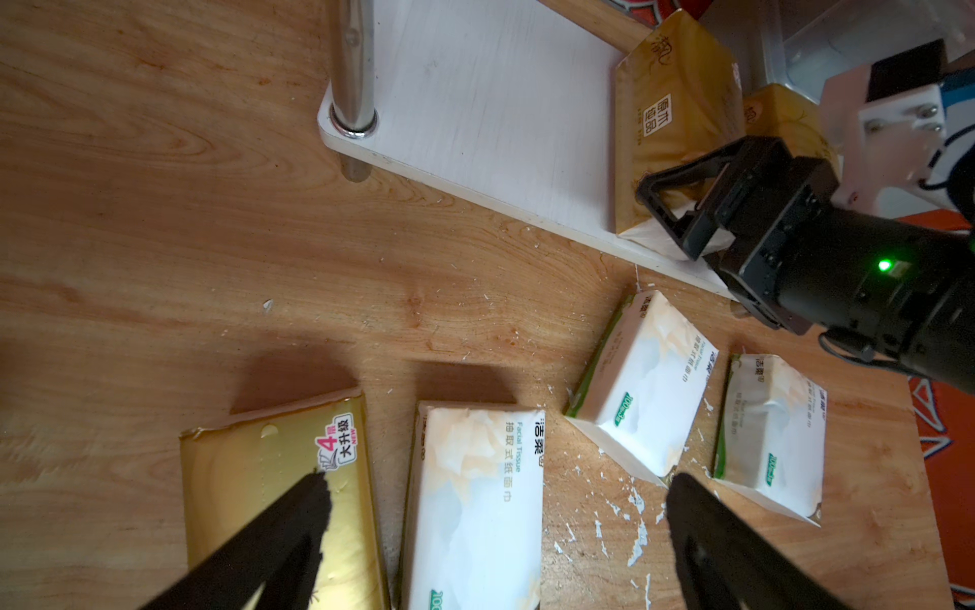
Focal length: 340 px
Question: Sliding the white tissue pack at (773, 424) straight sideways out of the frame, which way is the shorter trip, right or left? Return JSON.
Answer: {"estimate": "right"}

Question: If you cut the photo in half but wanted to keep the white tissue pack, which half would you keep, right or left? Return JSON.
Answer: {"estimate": "right"}

